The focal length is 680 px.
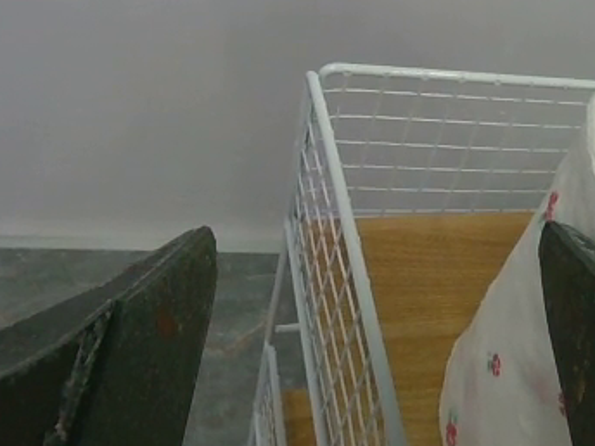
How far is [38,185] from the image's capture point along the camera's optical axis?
2.247 feet

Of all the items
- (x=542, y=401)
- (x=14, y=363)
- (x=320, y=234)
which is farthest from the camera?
(x=320, y=234)

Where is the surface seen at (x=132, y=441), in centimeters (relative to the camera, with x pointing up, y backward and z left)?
(-3.2, -10.6, 2.4)

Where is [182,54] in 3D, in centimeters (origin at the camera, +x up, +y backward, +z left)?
(14.1, -56.8, 9.5)

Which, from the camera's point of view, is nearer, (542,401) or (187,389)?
(187,389)

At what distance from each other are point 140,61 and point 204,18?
70 mm

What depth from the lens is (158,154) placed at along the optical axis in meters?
0.660

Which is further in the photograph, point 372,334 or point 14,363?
point 372,334

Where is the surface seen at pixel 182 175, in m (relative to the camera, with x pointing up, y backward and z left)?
(0.048, -0.685, 0.111)

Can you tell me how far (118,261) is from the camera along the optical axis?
725 millimetres

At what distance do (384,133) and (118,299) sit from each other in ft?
1.863

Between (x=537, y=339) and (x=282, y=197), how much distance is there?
0.573 metres

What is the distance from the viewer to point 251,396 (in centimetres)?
65.4

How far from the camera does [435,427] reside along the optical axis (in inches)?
8.48

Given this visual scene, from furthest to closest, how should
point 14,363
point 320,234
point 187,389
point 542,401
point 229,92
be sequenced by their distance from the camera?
1. point 229,92
2. point 320,234
3. point 542,401
4. point 187,389
5. point 14,363

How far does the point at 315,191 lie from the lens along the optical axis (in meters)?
0.226

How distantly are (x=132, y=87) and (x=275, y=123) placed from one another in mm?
130

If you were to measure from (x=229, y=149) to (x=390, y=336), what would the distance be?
44.9 centimetres

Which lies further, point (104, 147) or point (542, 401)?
point (104, 147)

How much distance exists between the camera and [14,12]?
1.739 feet

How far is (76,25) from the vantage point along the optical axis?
540 mm

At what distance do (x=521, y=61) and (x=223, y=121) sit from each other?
27.9 centimetres

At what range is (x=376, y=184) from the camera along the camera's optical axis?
0.703m
